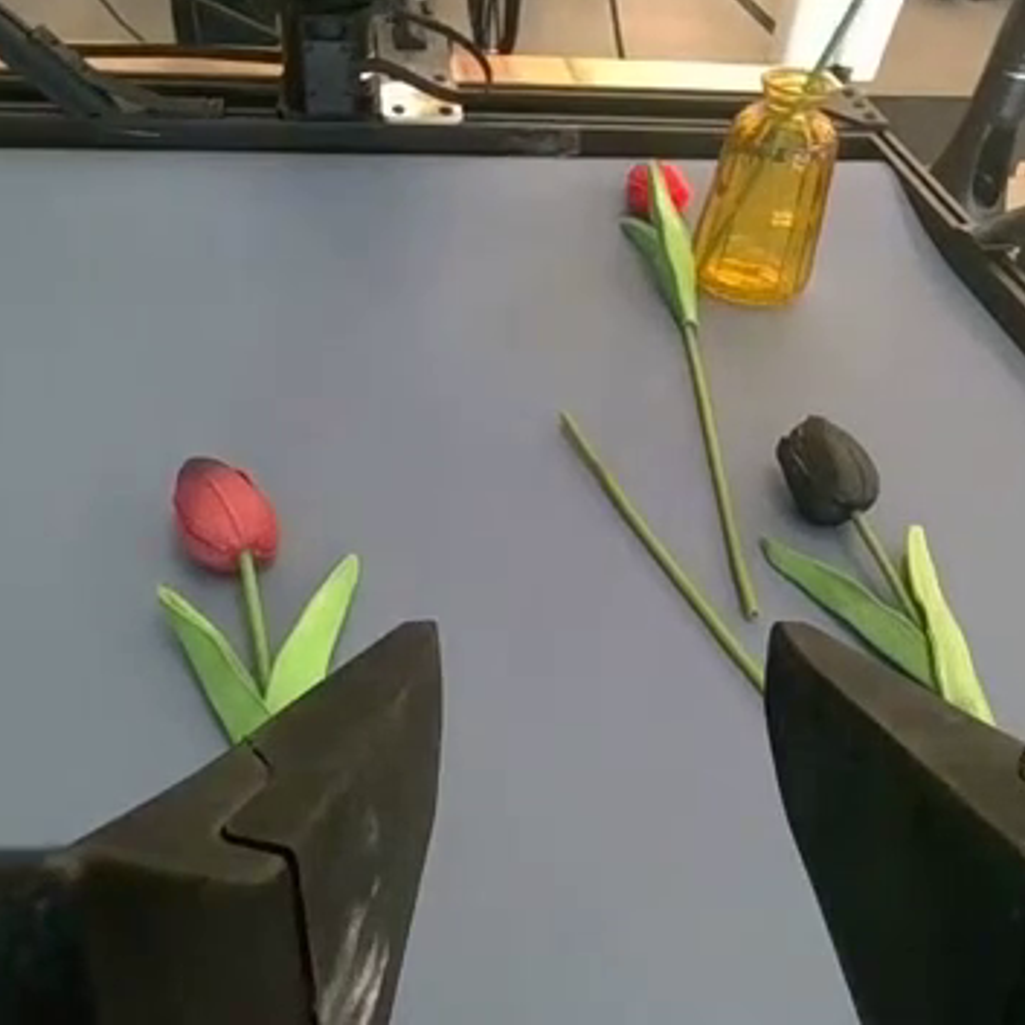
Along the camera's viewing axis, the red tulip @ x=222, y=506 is 34.0 cm out.
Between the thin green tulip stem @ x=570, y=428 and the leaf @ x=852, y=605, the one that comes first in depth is the leaf.
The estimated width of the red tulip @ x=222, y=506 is 3.4 cm.
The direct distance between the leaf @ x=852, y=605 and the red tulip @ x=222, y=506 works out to 23.8 cm.
